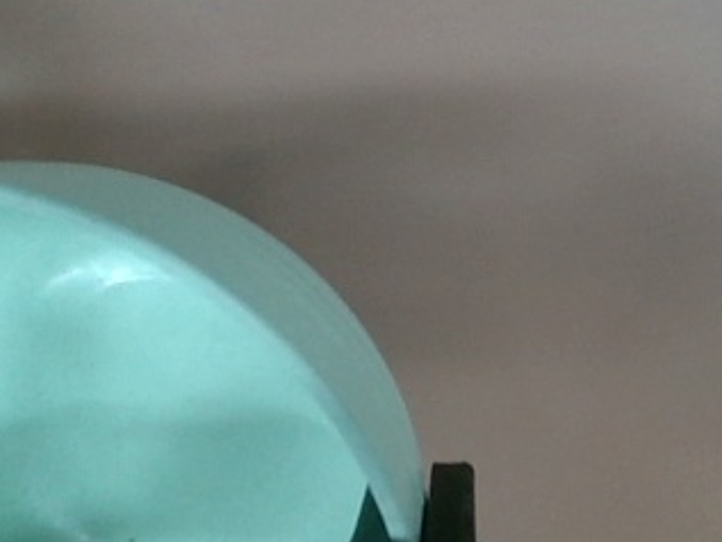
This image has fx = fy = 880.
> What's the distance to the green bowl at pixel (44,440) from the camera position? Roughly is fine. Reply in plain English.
Looks like 20 centimeters.
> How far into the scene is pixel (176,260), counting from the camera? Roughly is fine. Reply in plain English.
13 centimeters from the camera.
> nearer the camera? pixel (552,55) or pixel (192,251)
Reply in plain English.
Pixel (192,251) is closer to the camera.
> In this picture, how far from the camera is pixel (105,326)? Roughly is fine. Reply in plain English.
The camera is 19 centimeters from pixel (105,326).
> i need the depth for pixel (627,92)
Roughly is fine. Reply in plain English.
The camera is 32 centimeters from pixel (627,92).
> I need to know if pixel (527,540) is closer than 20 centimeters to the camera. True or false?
False.
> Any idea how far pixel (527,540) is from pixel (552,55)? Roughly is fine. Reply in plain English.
The distance is about 21 centimeters.
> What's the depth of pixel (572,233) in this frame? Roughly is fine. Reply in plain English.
About 34 centimeters.
